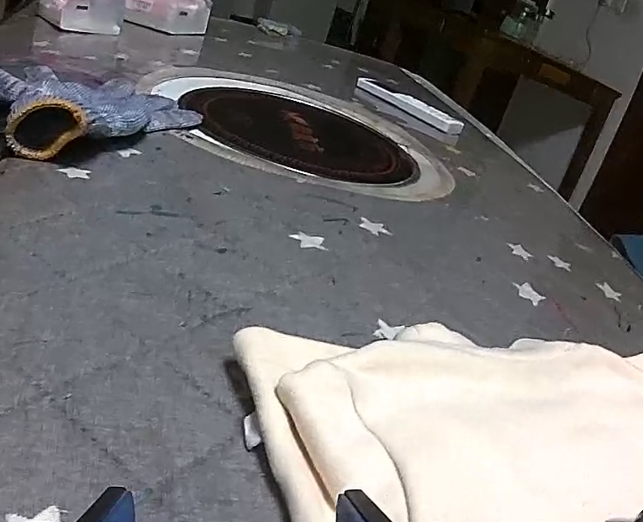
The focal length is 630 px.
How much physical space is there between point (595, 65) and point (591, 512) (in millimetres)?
2872

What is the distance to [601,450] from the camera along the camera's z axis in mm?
254

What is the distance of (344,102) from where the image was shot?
0.756 m

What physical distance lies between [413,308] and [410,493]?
168 millimetres

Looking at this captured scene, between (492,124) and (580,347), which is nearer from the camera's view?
(580,347)

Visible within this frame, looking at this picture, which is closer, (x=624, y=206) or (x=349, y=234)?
(x=349, y=234)

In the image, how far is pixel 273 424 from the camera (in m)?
0.221

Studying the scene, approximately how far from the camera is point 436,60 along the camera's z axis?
3.823 metres

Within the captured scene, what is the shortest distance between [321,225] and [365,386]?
18.6 cm

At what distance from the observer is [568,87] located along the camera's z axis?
243.0 cm

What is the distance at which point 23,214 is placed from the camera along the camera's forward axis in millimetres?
310

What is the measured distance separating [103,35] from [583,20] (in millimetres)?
2682

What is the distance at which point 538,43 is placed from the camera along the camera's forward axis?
2.864 meters

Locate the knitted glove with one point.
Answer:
(81, 101)

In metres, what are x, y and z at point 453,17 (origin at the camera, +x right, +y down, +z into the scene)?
(0.562, -1.014, 2.416)

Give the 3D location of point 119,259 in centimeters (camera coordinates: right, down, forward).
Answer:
(-10.0, -0.2, 30.1)

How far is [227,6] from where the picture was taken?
4663 millimetres

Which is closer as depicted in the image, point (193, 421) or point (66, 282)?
point (193, 421)
